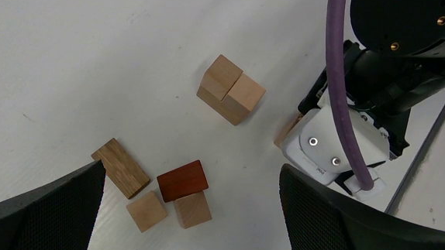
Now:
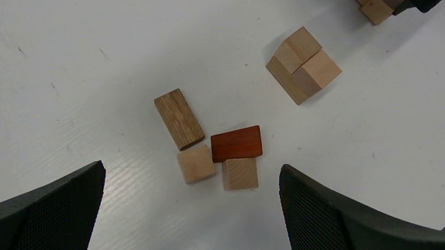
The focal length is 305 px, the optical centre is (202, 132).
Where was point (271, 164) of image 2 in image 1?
[221, 190]
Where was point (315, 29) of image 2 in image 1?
[236, 47]
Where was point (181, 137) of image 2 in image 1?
[126, 187]
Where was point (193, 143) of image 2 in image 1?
[140, 189]
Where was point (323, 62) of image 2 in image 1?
[247, 85]
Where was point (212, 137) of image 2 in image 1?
[158, 178]
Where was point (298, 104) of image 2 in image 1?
[234, 124]
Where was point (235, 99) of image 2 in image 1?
[173, 134]
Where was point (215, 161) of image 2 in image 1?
[166, 201]
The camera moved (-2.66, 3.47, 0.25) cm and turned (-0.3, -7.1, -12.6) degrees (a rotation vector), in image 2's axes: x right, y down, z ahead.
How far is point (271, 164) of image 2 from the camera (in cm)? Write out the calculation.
In image 1: (221, 190)
Lens distortion: small
With the camera's turn undone = (221, 190) rotated by (0.3, 7.1, 12.6) degrees = (246, 196)
Disparity in y = 196 − 164 = 32 px
Pixels from centre = 196 − 132 = 64 px
Depth = (focal length × move down − pixels from centre × move ahead) / disparity = (305 × 3.47 − 64 × 0.25) / 32 = (1058.35 − 16) / 32 = 1042.35 / 32 = 32.6 cm
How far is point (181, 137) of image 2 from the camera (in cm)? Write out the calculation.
In image 1: (126, 187)
Lens distortion: small
With the camera's turn undone = (126, 187) rotated by (0.3, 7.1, 12.6) degrees = (155, 171)
Disparity in y = 171 − 137 = 34 px
Pixels from centre = 171 − 132 = 39 px
Depth = (focal length × move down − pixels from centre × move ahead) / disparity = (305 × 3.47 − 39 × 0.25) / 34 = (1058.35 − 9.75) / 34 = 1048.6 / 34 = 30.8 cm
